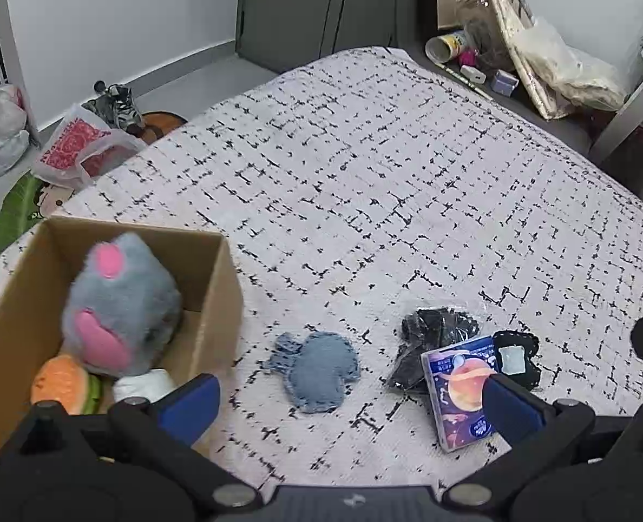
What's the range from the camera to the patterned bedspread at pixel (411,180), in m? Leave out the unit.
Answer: 0.445
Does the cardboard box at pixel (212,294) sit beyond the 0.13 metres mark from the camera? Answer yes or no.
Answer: Yes
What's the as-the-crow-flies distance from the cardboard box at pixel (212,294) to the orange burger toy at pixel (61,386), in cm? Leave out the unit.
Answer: 14.1
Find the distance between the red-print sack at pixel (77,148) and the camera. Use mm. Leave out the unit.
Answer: 936
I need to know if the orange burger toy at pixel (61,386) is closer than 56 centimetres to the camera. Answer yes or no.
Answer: Yes
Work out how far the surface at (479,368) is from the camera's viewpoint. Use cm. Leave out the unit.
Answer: 25.3
